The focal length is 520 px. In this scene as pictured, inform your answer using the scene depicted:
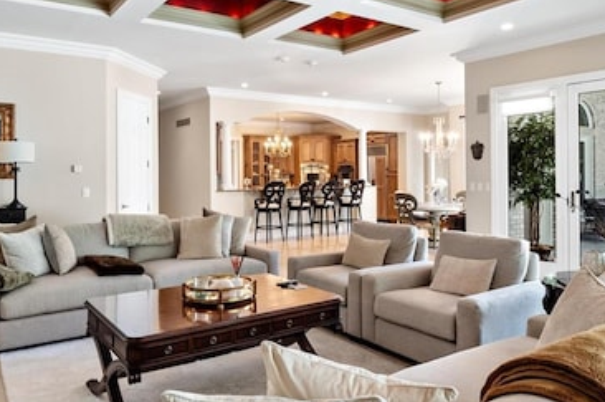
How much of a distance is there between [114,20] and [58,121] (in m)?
1.57

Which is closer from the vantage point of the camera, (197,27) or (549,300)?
(549,300)

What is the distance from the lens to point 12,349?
3847mm

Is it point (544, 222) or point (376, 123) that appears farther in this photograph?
point (376, 123)

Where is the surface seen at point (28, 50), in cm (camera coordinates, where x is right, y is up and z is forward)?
(-301, 167, 570)

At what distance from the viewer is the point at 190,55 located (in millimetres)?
6510

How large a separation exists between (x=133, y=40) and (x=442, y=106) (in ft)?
24.9

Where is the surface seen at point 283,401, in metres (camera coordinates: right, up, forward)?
(-0.04, -0.42, 1.16)

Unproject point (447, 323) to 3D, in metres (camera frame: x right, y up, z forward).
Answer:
(0.87, -0.73, 3.20)

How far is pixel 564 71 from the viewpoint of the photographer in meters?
5.50

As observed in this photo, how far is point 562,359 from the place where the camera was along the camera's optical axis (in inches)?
45.9

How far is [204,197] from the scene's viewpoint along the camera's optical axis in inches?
370

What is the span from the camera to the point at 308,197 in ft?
32.9

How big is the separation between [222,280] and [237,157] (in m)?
9.99

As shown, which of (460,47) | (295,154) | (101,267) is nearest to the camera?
(101,267)

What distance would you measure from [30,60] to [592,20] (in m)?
5.93

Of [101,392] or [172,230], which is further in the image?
[172,230]

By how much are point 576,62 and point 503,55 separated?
886 mm

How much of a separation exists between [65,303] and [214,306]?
154 cm

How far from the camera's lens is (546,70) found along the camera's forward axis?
18.6 feet

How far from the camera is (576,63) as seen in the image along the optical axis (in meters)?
5.40

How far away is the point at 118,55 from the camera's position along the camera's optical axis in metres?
6.30

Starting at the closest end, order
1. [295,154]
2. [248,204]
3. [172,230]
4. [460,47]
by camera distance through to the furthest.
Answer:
[172,230]
[460,47]
[248,204]
[295,154]
